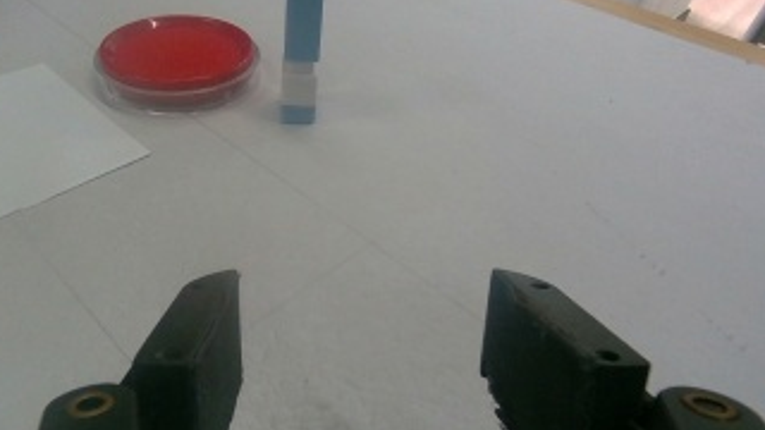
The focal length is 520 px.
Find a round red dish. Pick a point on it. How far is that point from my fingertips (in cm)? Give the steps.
Where the fingertips would meet: at (358, 311), depth ≈ 11.2 cm
Round red dish: at (178, 60), depth ≈ 25.3 cm
Forward = object depth − fingertip depth = 25.3 − 11.2 = 14.1 cm
Right of the fingertips ≈ -7.7 cm
Down from the fingertips ≈ -11.4 cm
Straight-line distance = √(forward² + right² + down²) = √(14.1² + (-7.7)² + (-11.4)²) = 19.7 cm
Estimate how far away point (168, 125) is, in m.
0.237
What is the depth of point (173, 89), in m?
0.234
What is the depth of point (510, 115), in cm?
25.9
